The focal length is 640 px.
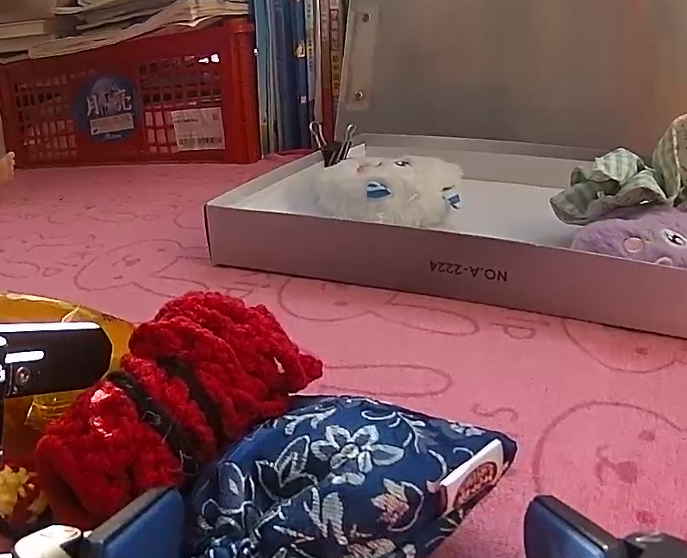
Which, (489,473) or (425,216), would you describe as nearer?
(489,473)

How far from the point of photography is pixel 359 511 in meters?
0.124

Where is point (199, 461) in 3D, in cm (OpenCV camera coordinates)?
(-4.0, 4.9, 16.7)

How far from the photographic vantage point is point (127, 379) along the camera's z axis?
17.1cm

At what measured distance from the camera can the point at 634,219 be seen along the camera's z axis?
30.0 cm

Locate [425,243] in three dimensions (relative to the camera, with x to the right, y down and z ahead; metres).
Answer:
(0.038, -0.017, 0.300)

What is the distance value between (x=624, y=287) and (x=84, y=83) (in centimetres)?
63.4

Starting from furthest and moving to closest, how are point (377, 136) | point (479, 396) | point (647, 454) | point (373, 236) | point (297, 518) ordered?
point (377, 136)
point (373, 236)
point (479, 396)
point (647, 454)
point (297, 518)

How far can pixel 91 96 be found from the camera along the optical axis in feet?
2.226

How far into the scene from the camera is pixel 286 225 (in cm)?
33.1

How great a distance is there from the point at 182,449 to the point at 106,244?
0.940 ft

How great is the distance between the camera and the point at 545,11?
19.33 inches

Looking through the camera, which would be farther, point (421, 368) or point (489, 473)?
point (421, 368)

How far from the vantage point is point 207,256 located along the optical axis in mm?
380

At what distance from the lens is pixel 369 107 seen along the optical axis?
552 mm

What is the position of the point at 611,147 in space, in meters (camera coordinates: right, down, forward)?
(0.214, -0.110, 0.480)

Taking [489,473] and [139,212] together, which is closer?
[489,473]

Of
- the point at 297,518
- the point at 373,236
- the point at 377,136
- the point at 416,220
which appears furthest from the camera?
the point at 377,136

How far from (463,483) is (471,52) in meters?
0.467

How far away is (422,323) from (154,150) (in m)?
0.479

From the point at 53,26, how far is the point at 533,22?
510 millimetres

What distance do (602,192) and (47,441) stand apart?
29.0cm

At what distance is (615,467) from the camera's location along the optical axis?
18.9 centimetres
